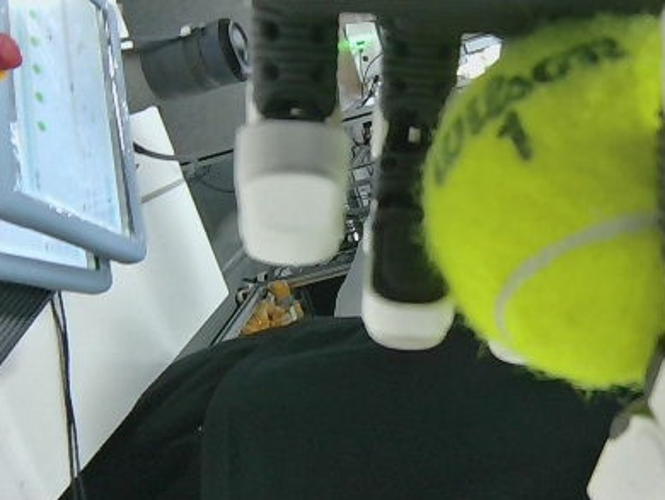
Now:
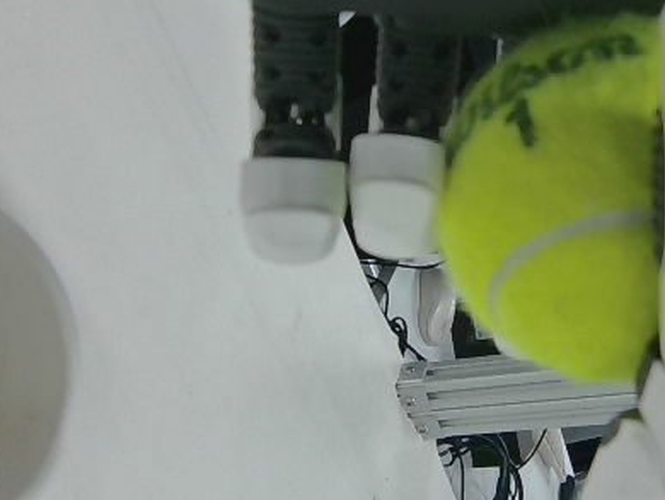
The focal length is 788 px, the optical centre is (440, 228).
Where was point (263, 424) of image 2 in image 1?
out of view
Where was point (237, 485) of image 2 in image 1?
out of view
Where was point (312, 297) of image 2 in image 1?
out of view
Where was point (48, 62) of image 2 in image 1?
out of view
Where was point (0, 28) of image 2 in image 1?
out of view
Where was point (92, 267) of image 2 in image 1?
out of view
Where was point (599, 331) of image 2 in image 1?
moved
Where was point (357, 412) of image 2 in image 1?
out of view
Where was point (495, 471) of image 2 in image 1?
out of view
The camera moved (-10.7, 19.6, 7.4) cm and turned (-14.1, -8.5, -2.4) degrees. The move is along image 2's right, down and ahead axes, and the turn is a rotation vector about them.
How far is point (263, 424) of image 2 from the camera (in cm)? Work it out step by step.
In image 1: out of view, so can't triangulate
Estimated depth ~ 48.3 cm
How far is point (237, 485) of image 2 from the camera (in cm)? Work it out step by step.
In image 1: out of view, so can't triangulate
Estimated depth ~ 45.0 cm
